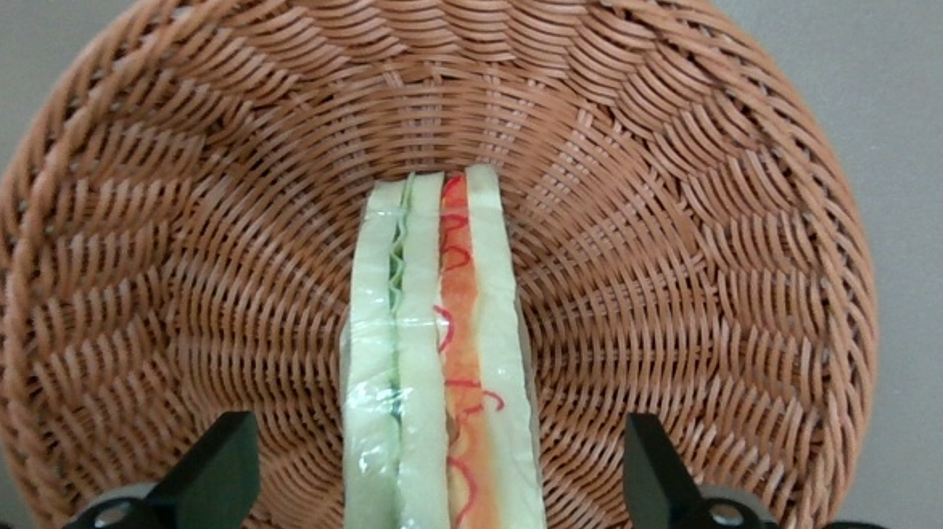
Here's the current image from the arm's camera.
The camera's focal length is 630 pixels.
To line the gripper up with the basket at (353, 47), it should move 3.6 cm to the left and 10.3 cm up.
